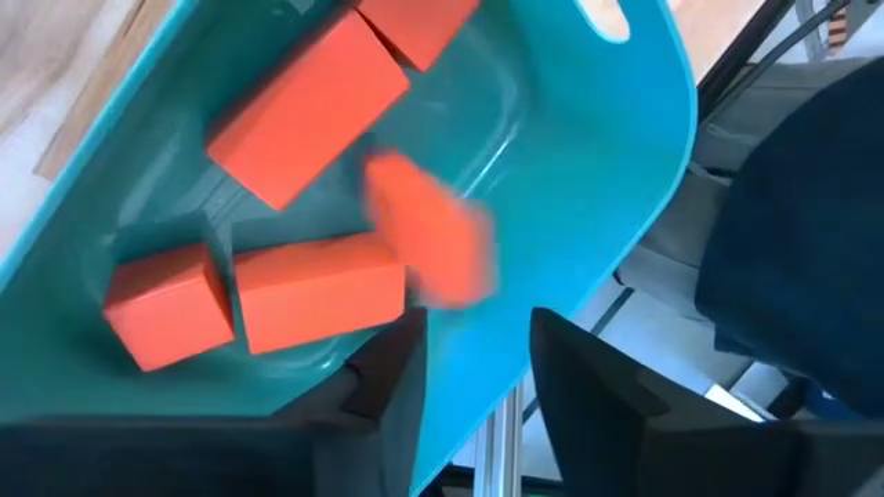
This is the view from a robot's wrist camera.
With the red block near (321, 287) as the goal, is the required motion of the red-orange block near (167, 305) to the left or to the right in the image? right
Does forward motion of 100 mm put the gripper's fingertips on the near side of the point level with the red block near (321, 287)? no
